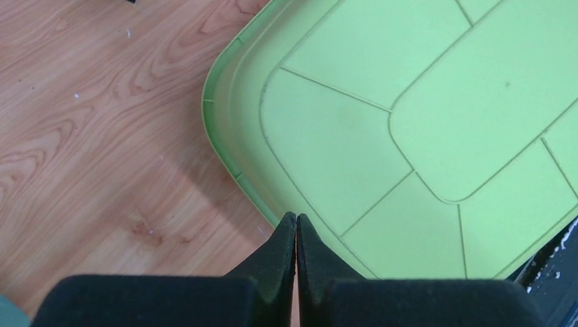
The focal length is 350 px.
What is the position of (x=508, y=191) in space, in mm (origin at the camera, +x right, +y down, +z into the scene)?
(150, 19, 235)

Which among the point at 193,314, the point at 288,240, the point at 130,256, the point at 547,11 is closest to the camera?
the point at 193,314

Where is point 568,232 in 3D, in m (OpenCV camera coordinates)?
(0.316, 0.078, 0.383)

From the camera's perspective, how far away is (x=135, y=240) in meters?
0.274

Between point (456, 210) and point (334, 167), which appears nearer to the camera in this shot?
point (334, 167)

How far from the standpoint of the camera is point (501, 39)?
21.5 cm

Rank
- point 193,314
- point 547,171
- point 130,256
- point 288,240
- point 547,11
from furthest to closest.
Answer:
point 130,256
point 547,171
point 547,11
point 288,240
point 193,314

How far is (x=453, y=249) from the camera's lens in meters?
0.233

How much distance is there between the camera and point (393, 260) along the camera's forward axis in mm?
224

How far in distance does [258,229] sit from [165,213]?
0.076 metres

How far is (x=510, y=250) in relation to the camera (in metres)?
0.245

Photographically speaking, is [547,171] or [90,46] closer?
[547,171]

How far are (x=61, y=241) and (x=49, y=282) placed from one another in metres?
0.030

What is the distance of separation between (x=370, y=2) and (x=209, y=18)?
0.535 feet

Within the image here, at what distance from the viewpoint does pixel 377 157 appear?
0.210 metres

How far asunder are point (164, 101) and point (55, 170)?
0.314ft

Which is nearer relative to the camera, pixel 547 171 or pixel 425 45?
pixel 425 45

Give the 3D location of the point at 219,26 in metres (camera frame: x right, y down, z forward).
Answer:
(-0.059, -0.117, 0.307)

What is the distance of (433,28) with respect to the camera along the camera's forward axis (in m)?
0.204

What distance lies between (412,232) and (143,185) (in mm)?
204

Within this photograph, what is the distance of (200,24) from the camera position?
30.3 cm

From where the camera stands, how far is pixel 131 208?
276 mm

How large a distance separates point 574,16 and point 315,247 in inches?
9.59
